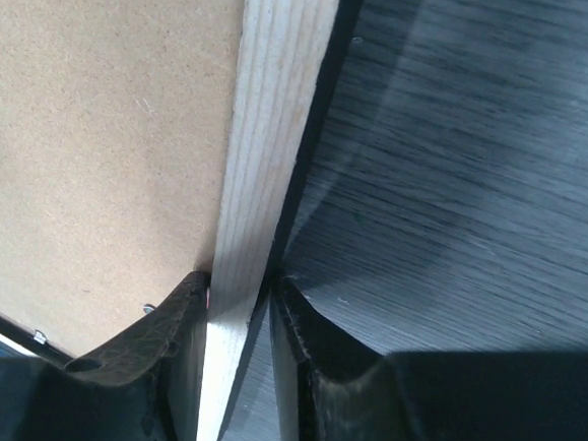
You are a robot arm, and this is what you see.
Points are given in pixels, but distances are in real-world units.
Q: Next, the distance between the point at (415, 281) and the point at (556, 143).
A: 5.1 centimetres.
Q: Next, the distance between the point at (406, 241) and the point at (474, 173).
A: 2.6 centimetres.
Q: Next, the distance between the point at (426, 429) and the point at (0, 254).
A: 22.9 centimetres.
Q: Which sits further from the lens, the point at (0, 254) or the point at (406, 241)?
A: The point at (0, 254).
Q: Range to the point at (556, 143)?
A: 8.7 centimetres.
